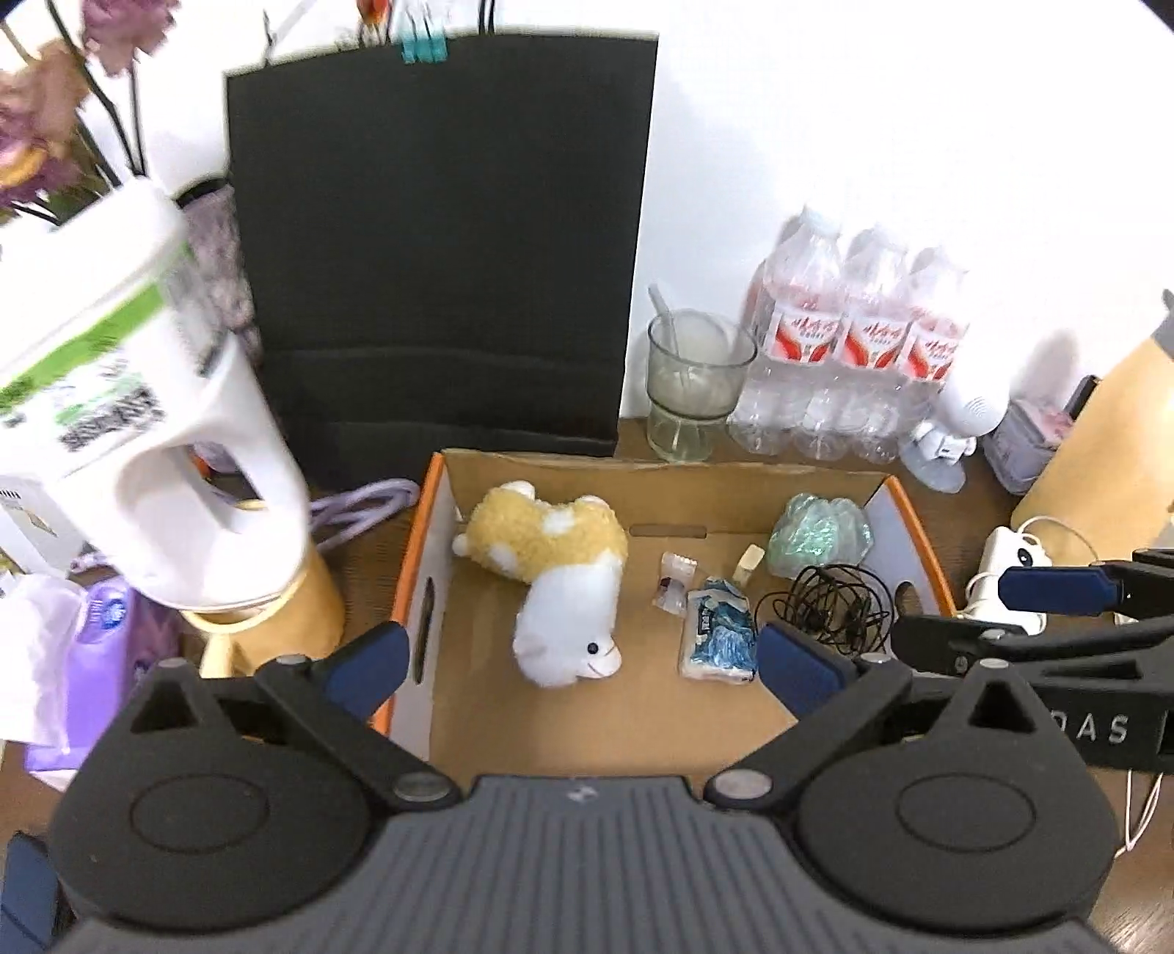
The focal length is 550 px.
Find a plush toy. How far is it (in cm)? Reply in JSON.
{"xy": [569, 551], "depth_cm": 32.4}
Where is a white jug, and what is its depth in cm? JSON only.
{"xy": [119, 369], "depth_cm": 13.9}
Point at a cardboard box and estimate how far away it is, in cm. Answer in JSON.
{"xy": [467, 710], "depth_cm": 30.1}
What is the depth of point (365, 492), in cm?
35.7
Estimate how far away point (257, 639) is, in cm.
25.7
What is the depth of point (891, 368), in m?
0.40
